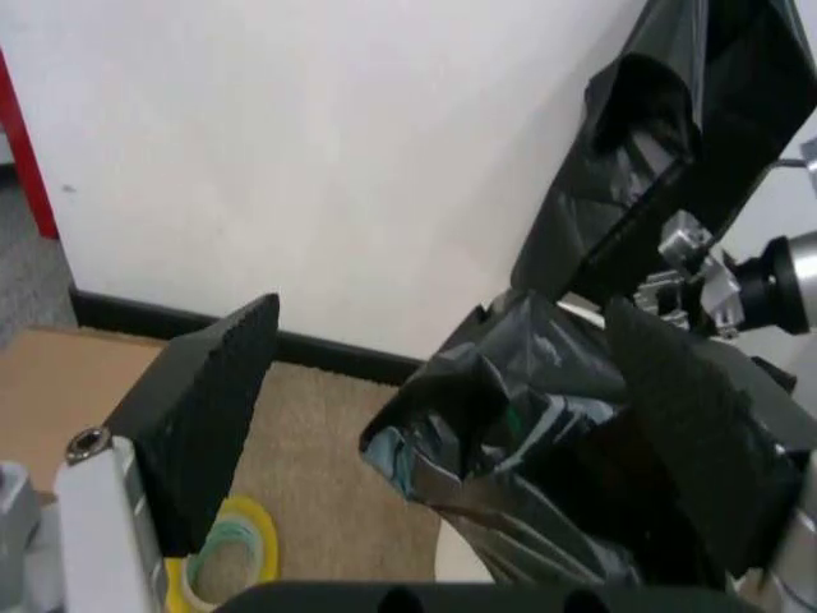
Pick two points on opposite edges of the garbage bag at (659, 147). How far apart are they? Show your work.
Real size ~ 21.3 cm
Edges: (585, 94), (741, 207)
Size in pixels = sqrt((741 - 585)**2 + (207 - 94)**2) = 193 px
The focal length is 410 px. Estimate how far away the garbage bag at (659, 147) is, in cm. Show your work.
Depth = focal length * real size / size in pixels = 410 * 21.3 / 193 = 45.2 cm
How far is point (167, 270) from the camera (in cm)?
62.9
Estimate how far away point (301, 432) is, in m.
0.634
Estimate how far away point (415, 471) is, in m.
0.294
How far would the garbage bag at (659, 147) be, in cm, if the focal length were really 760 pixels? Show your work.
Depth = focal length * real size / size in pixels = 760 * 21.3 / 193 = 83.9 cm
